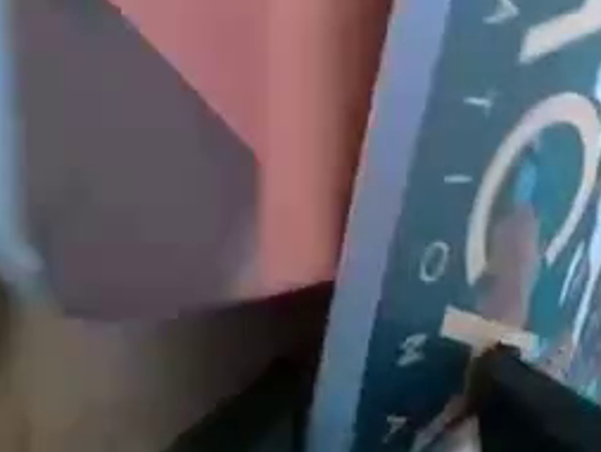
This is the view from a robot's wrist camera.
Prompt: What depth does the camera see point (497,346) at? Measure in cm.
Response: ~10.1 cm

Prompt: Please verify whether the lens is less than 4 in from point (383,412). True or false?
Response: true

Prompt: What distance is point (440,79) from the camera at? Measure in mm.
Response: ~78 mm

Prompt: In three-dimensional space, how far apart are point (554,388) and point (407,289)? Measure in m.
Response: ~0.021 m

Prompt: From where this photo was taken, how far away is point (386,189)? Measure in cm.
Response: ~8.0 cm

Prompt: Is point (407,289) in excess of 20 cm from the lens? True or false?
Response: false

